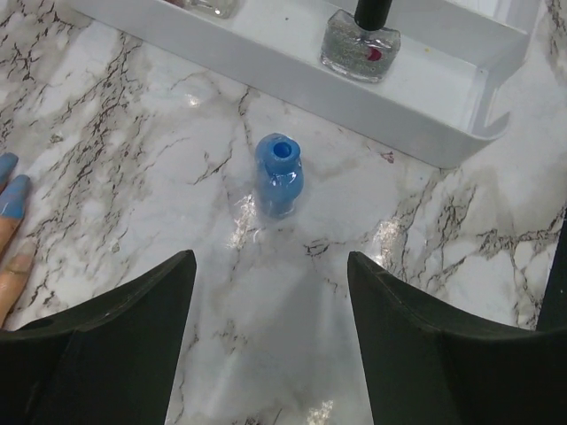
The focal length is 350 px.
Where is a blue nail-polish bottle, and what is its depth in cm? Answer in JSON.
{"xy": [278, 152], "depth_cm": 14.4}
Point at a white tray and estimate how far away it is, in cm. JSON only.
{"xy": [430, 66], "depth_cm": 21.6}
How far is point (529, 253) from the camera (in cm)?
19.2
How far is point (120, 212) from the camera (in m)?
0.18
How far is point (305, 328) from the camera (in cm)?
17.1
